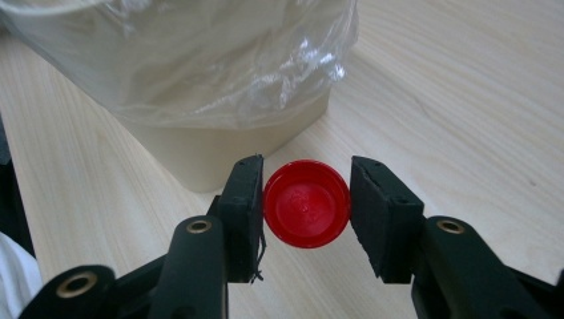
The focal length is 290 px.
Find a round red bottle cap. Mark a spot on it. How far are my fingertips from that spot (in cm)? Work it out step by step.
Where the fingertips would meet: pixel (304, 176), depth ≈ 11.2 cm
Round red bottle cap: pixel (306, 202), depth ≈ 9.7 cm
Forward = object depth - fingertip depth = 9.7 - 11.2 = -1.5 cm
Right of the fingertips ≈ 0.0 cm
Down from the fingertips ≈ 0.8 cm
Straight-line distance = sqrt(forward^2 + right^2 + down^2) = sqrt((-1.5)^2 + 0.0^2 + 0.8^2) = 1.7 cm
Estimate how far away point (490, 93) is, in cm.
23.7
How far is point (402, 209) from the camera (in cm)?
7.0
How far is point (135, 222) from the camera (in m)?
0.200
